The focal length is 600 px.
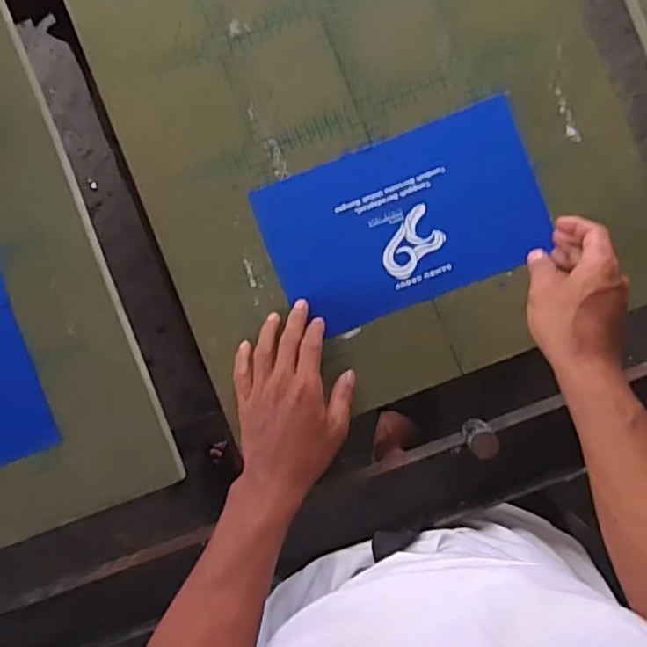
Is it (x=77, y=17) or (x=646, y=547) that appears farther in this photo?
(x=77, y=17)

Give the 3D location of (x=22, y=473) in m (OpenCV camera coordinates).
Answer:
(-0.289, 0.144, 0.571)

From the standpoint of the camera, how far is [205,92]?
1.864ft

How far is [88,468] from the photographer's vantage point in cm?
56.9

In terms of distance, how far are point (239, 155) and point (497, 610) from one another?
43.9 centimetres

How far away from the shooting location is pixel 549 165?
55.4cm

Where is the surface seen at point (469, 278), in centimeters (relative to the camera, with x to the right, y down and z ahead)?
(13.7, -4.2, 55.7)

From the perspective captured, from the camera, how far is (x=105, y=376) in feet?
1.86

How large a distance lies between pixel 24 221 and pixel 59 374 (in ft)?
0.50

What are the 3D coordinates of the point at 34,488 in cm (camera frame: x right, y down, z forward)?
(-27.6, 15.8, 56.9)

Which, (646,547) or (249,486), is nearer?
(646,547)

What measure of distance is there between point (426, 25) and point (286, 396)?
14.50 inches

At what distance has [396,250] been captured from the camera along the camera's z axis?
563 mm

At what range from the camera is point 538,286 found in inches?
18.37

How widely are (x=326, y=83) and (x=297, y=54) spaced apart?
40mm

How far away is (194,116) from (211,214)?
0.10m

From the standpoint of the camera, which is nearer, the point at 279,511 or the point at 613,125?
the point at 279,511

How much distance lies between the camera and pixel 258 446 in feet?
1.62

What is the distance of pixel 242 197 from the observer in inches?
22.43

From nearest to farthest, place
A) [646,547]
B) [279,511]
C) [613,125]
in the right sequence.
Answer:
[646,547] → [279,511] → [613,125]

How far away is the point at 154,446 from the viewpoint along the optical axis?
57.4cm

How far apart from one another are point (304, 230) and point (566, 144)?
256 mm

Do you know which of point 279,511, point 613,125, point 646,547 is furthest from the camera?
point 613,125
